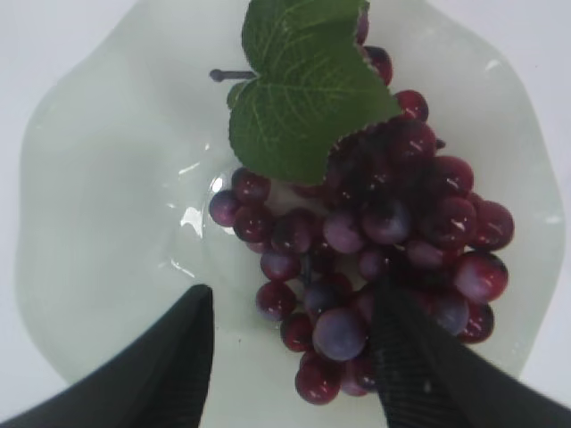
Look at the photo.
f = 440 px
Query: What's the approach-axis offset to the pale wavy plate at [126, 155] from the fingertips? Reply in plain English.
Result: In the gripper's forward direction, the gap from the tips to the pale wavy plate measures 9.1cm.
Query: What's the approach-axis offset to the grape at [340, 336] from the fingertips? Reply in plain English.
Result: In the gripper's forward direction, the gap from the tips to the grape at [340, 336] measures 3.0cm.
Query: From the wrist cam's point of view, where is the grape at [340, 336] relative to the gripper's aim, horizontally and vertically? Reply in plain English.
Result: The horizontal and vertical correction to target the grape at [340, 336] is 1.7cm to the right and 3.1cm down.
Query: Does the end effector need a leftward or rightward shift to align with the pale wavy plate? Reply in plain English.
Result: In this image, the pale wavy plate sits on the gripper's left.
Query: Based on the wrist camera, what up or down move of the end effector aligns it with the pale wavy plate? Reply in plain English.
Result: The up/down move of the end effector in its own frame that lines it up with the pale wavy plate is 2.0cm up.
